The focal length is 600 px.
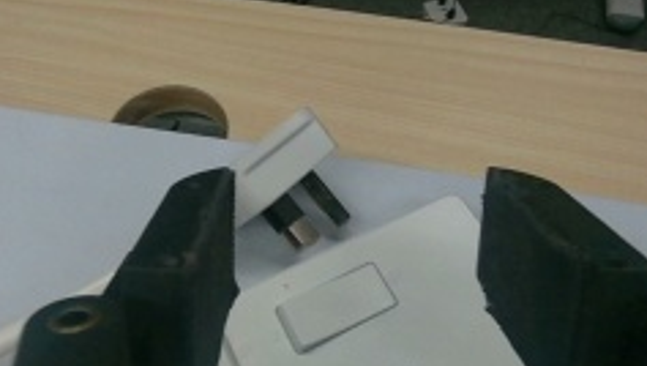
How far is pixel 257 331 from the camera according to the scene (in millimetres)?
152

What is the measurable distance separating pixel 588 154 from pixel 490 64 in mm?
59

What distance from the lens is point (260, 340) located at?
0.494 feet

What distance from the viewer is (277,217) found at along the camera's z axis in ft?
0.593

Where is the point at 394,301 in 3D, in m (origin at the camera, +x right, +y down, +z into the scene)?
(0.018, 0.031, 0.157)

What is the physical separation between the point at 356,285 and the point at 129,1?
0.203 m

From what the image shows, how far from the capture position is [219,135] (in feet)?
0.817

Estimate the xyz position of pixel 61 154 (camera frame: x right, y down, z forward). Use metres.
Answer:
(-0.095, -0.010, 0.211)

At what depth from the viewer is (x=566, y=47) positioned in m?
0.278

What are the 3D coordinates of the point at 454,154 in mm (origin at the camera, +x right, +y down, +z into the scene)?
(53, -12, 244)

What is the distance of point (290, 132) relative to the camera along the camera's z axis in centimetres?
17.3

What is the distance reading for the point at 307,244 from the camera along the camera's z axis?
0.180m

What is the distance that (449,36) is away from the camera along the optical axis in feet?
0.918

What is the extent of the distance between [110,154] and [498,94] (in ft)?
0.536

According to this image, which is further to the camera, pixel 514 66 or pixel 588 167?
pixel 514 66

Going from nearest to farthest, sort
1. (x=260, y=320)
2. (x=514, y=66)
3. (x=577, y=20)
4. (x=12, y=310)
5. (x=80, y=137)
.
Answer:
(x=260, y=320)
(x=12, y=310)
(x=80, y=137)
(x=514, y=66)
(x=577, y=20)

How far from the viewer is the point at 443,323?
155 millimetres

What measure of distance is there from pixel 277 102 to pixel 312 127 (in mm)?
84

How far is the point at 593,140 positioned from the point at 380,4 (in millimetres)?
1028

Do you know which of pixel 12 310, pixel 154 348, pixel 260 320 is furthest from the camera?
pixel 12 310

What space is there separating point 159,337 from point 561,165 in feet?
0.688

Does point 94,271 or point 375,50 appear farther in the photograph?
point 375,50

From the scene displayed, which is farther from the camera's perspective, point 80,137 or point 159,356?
point 80,137
